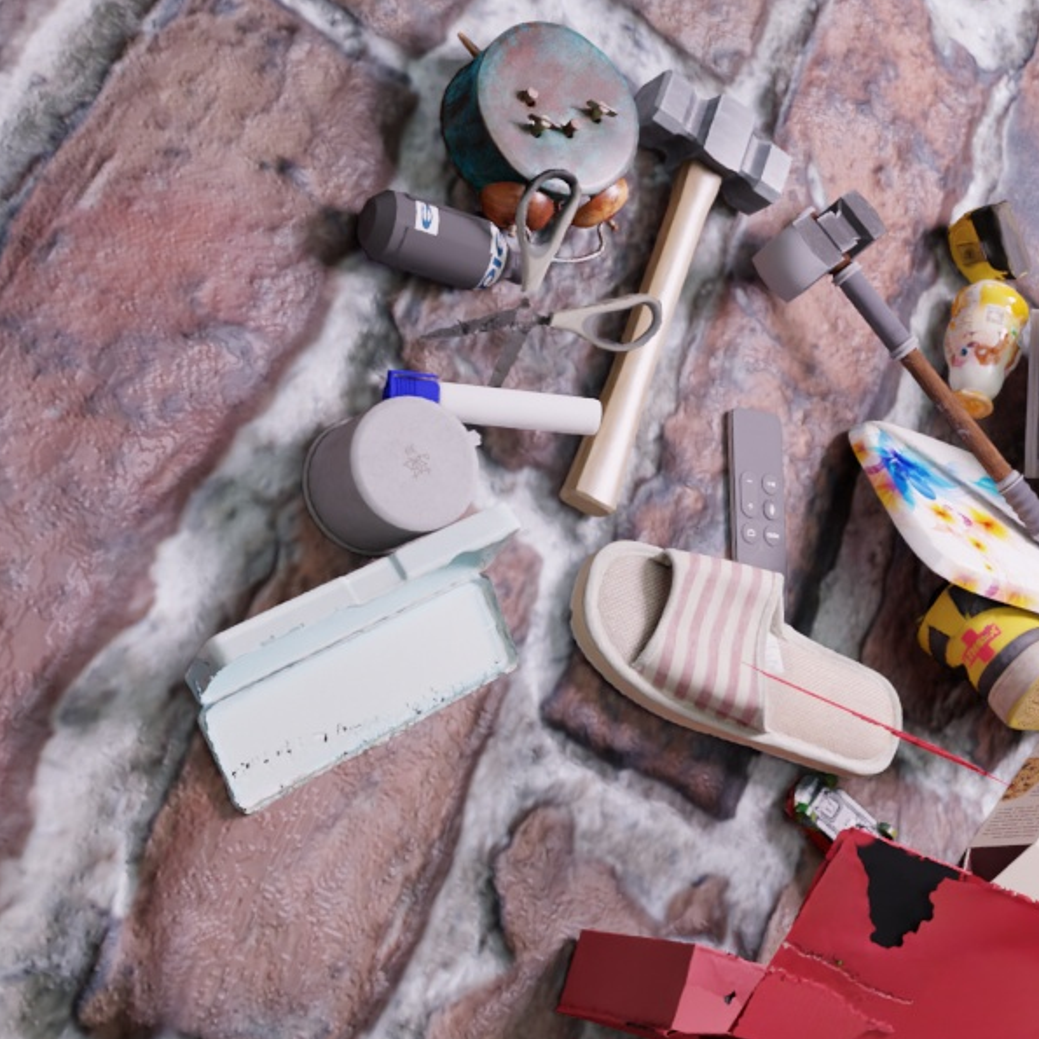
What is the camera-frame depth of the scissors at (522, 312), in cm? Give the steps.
Edge pixels: (551, 176), (446, 339)
True span parallel to the image plane ≈ 12.2 cm
Span in pixels = √((551 − 446)² + (339 − 176)²) = 194 px
Focal length ≈ 1600 px
Distance = focal length × true span / span in pixels = 1600 × 12.2 / 194 = 100.6 cm
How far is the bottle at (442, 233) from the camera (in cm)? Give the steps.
Edge pixels: (357, 217), (508, 266)
True span parallel to the image plane ≈ 9.9 cm
Span in pixels = √((508 − 357)² + (266 − 217)²) = 159 px
Distance = focal length × true span / span in pixels = 1600 × 9.9 / 159 = 99.6 cm
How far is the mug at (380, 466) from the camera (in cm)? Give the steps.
Edge pixels: (302, 475), (477, 475)
True span parallel to the image plane ≈ 10.3 cm
Span in pixels = 477 − 302 = 175 px
Distance = focal length × true span / span in pixels = 1600 × 10.3 / 175 = 94.2 cm
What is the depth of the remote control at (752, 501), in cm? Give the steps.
Edge pixels: (754, 409), (758, 568)
True span parallel to the image plane ≈ 11.3 cm
Span in pixels = √((758 − 754)² + (568 − 409)²) = 159 px
Distance = focal length × true span / span in pixels = 1600 × 11.3 / 159 = 113.7 cm
